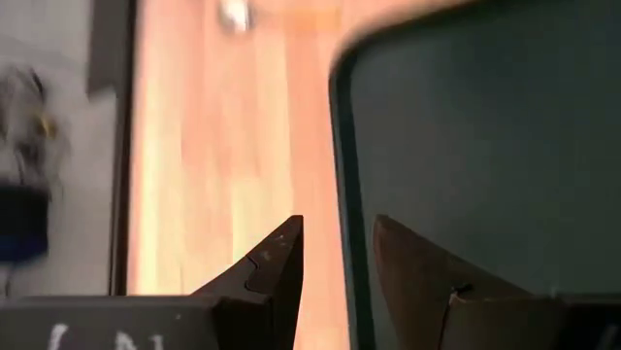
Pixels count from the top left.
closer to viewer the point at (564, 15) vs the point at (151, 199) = point at (564, 15)
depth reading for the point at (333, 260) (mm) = 356
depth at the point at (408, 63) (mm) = 349
